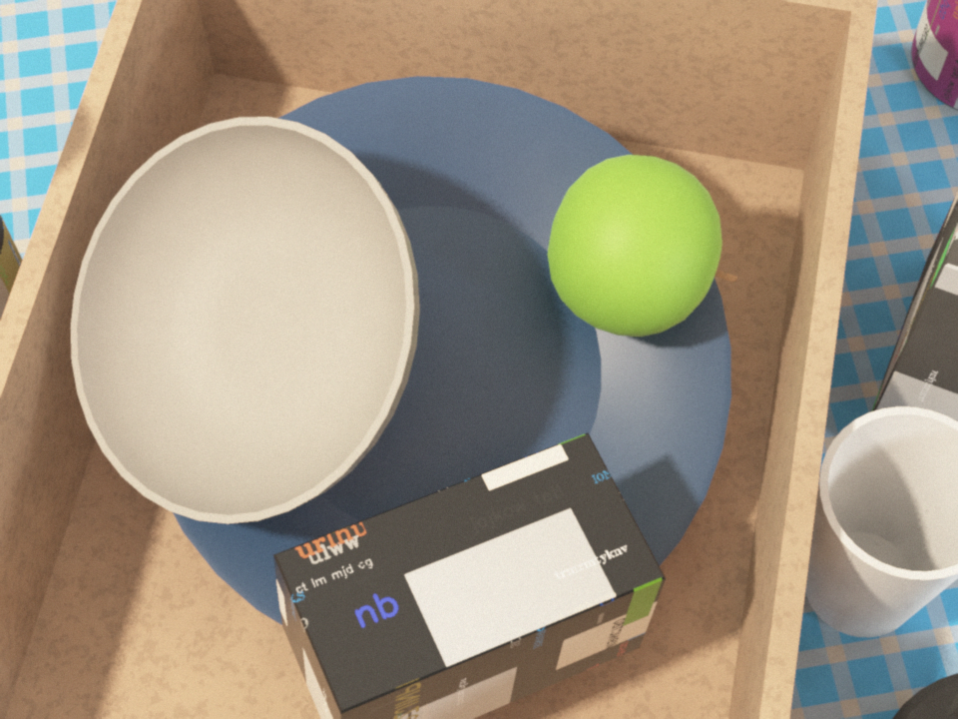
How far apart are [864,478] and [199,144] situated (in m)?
0.287

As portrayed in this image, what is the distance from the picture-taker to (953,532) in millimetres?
669

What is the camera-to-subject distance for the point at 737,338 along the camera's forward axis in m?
0.764

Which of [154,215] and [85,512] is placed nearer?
[154,215]

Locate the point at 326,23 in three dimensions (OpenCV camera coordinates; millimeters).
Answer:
(-68, -149, 775)

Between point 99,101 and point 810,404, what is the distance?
297mm

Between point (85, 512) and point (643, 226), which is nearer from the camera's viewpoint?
point (643, 226)

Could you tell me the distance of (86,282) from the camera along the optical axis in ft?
2.162

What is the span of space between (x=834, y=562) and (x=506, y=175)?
0.201 m

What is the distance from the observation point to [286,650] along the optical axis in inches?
27.63

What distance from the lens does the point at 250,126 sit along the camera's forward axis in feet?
2.076

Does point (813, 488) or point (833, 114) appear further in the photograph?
point (833, 114)

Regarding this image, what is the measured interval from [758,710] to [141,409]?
0.841 feet

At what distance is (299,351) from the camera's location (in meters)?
0.652

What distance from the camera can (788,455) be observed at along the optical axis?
629 millimetres

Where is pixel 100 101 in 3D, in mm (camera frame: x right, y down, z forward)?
(-148, -101, 680)

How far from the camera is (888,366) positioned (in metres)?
0.747

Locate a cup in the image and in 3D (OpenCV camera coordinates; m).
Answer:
(887, 517), at (0.166, 0.064, 0.707)
